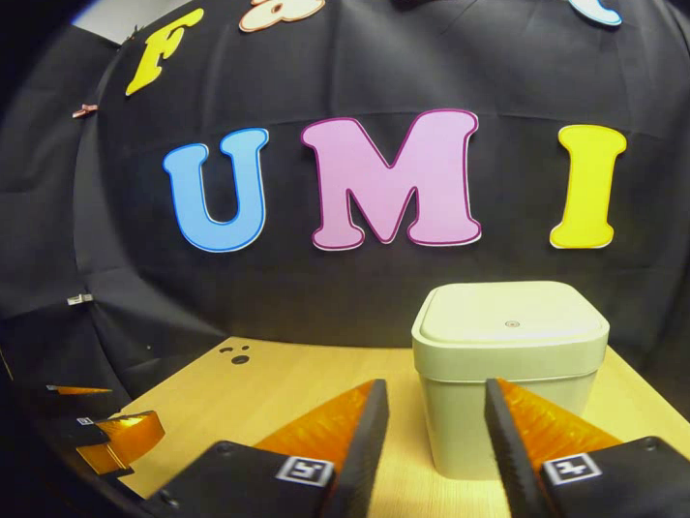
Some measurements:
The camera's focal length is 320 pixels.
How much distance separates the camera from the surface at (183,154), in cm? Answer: 64.5 centimeters
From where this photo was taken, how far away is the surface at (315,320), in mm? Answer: 818 millimeters
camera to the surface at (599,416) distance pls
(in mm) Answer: 337 millimeters
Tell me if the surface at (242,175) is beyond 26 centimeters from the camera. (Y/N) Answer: Y
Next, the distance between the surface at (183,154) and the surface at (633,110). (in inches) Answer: 40.9 inches
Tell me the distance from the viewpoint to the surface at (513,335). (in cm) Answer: 24.5 centimeters
